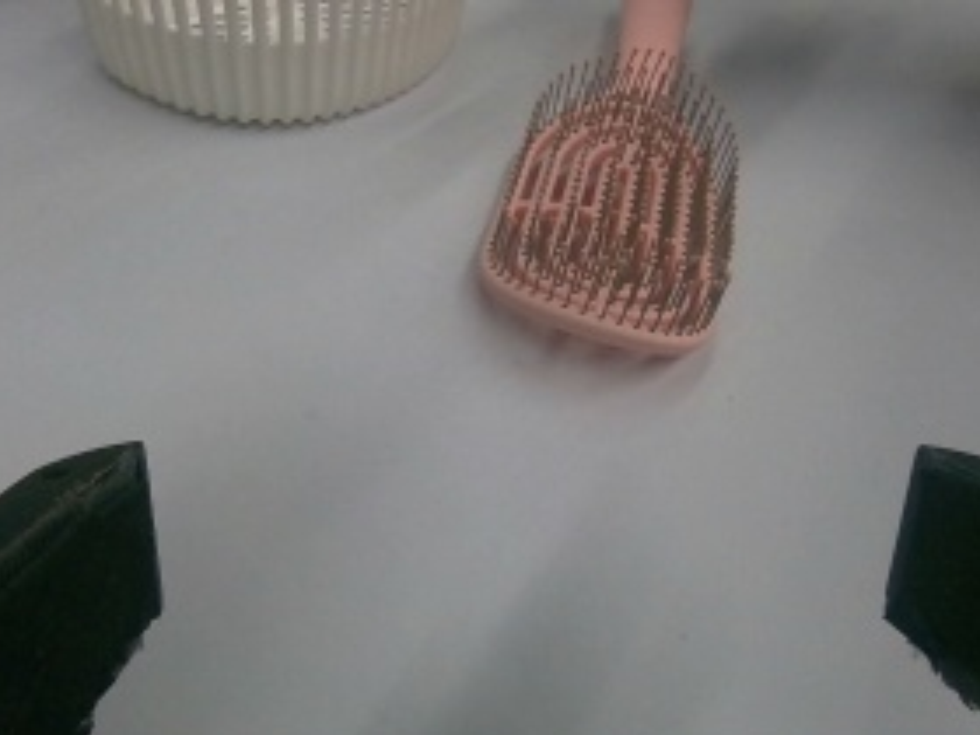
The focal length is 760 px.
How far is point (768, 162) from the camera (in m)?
0.294
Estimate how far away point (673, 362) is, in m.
0.223
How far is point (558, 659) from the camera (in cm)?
16.4
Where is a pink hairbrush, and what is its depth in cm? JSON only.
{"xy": [607, 250], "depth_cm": 22.6}
